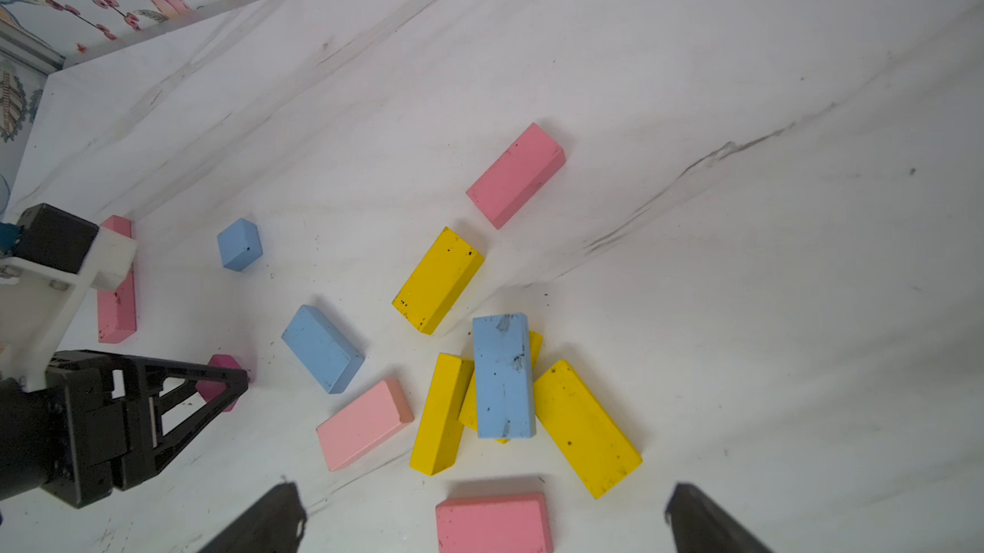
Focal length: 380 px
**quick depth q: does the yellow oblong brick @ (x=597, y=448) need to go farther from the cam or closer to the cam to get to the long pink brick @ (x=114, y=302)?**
farther

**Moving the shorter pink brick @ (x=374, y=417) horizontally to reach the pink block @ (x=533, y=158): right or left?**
right

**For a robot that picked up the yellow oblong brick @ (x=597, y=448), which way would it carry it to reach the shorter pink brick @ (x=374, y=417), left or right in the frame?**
left

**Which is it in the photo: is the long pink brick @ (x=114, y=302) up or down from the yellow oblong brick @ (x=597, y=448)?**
up

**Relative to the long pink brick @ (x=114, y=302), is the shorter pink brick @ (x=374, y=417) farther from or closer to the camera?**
closer

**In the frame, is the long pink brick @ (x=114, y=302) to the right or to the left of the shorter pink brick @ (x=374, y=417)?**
left

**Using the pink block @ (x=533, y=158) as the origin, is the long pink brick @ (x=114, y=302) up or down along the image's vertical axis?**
down

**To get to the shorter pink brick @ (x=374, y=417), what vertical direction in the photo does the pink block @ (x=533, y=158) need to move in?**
down

